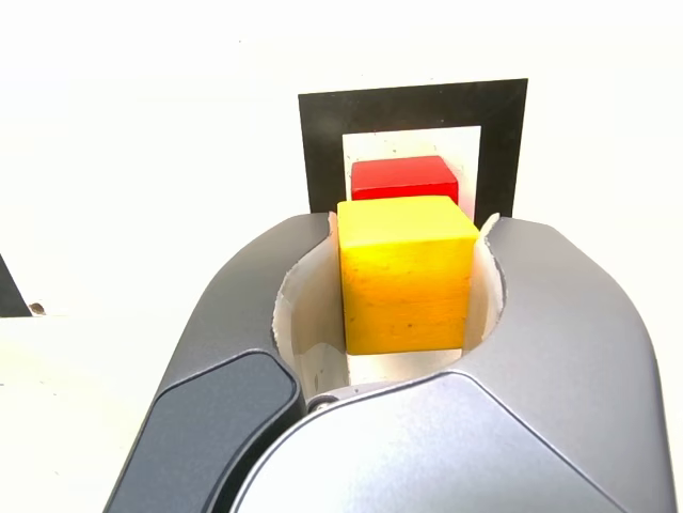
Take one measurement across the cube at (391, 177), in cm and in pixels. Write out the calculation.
True size: about 4.1 cm
Opposite edges: (351, 176), (455, 180)
Size in pixels = sqrt((455 - 351)^2 + (180 - 176)^2) = 104 px
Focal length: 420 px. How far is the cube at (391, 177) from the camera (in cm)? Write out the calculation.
Distance = focal length * true size / size in pixels = 420 * 4.1 / 104 = 16.6 cm
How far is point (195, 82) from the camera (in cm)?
18.0
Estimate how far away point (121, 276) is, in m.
0.226
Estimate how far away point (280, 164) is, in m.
0.194
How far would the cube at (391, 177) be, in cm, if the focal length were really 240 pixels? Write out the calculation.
Distance = focal length * true size / size in pixels = 240 * 4.1 / 104 = 9.5 cm
